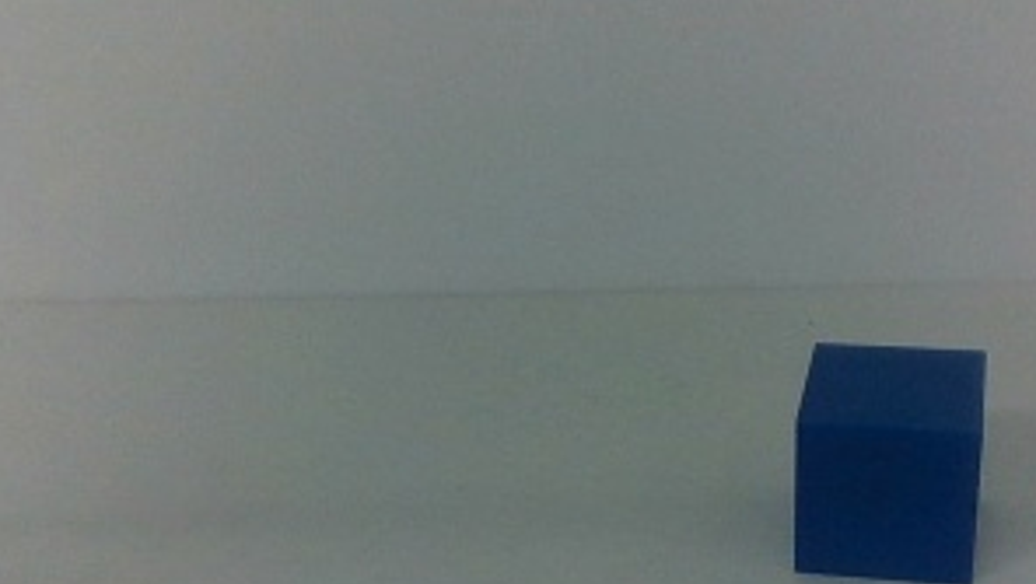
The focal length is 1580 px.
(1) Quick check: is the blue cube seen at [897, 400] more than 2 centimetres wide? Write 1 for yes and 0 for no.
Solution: 1
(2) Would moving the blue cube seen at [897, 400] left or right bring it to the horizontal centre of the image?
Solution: left
